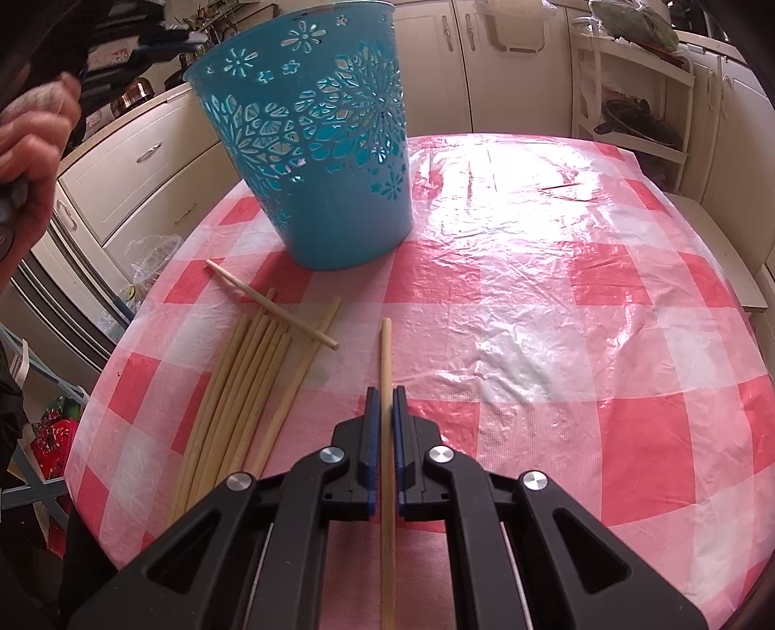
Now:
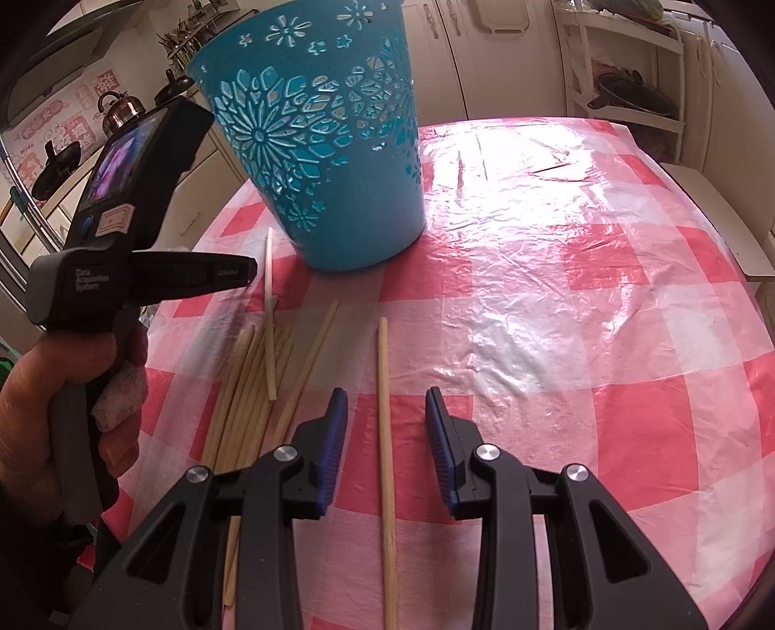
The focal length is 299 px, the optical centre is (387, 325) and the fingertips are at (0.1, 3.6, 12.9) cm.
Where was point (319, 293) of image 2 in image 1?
[318, 290]
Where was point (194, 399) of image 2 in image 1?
[180, 389]
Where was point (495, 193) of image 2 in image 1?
[504, 205]
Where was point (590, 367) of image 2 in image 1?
[595, 380]
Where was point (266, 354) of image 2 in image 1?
[260, 347]
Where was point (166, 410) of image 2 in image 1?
[149, 398]
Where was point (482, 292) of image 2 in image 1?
[490, 301]
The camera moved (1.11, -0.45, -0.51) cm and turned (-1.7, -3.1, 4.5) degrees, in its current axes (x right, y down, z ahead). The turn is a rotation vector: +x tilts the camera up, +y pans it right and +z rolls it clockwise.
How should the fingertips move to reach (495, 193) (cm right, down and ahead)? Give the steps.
Match in image 1: (504, 205)
Lens distortion: noticeable, but triangulation still works here
Corrected for the turn = (504, 205) rotated by (1.7, 3.1, -4.5) degrees = (514, 182)
Shift in x = 514 - 495 = 19 px
Pixels from centre = 514 - 387 = 127 px
Depth = (focal length * move right - pixels from centre * move ahead) / shift = (299 * 1.11 - 127 * (-0.51)) / 19 = (331.89 - (-64.77)) / 19 = 396.66 / 19 = 20.9 cm
Right of the camera ~ 8.6 cm
Down from the camera ~ -10.5 cm
From the fingertips = (right, down, depth) - fingertips = (8.6, -10.5, 20.9) - (0.1, 3.6, 12.9) = (8.5, -14.1, 8.0) cm
Between the fingers? no
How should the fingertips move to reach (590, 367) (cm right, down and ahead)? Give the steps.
Match in image 1: (595, 380)
Lens distortion: too large to triangulate
Depth by eye ~ 11.2 cm
Right of the camera ~ 9.2 cm
Down from the camera ~ 1.9 cm
From the fingertips = (right, down, depth) - fingertips = (9.2, 1.9, 11.2) - (0.1, 3.6, 12.9) = (9.1, -1.7, -1.7) cm
Between the fingers? no
